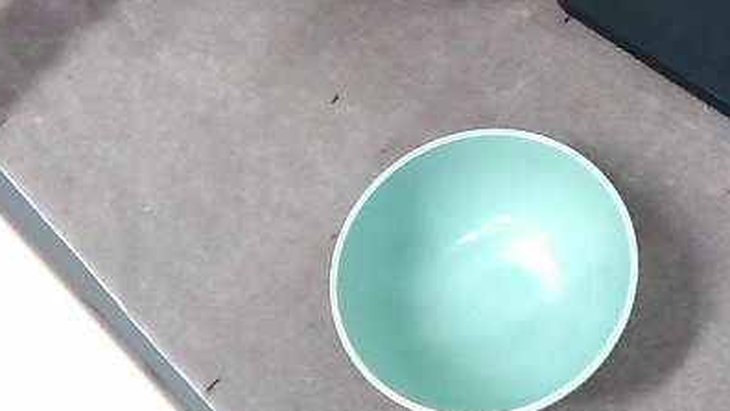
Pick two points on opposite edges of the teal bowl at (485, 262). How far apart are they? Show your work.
Actual span ≈ 12.6 cm
Opposite edges: (330, 275), (636, 275)
Apparent span = 636 - 330 = 306 px
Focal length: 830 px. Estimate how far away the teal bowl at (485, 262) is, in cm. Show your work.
Distance = focal length * actual span / apparent span = 830 * 12.6 / 306 = 34.2 cm
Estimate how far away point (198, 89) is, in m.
0.457
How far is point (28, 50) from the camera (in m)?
0.501
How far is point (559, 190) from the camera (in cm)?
35.7
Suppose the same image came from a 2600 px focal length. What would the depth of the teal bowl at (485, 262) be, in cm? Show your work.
Distance = focal length * actual span / apparent span = 2600 * 12.6 / 306 = 107.1 cm
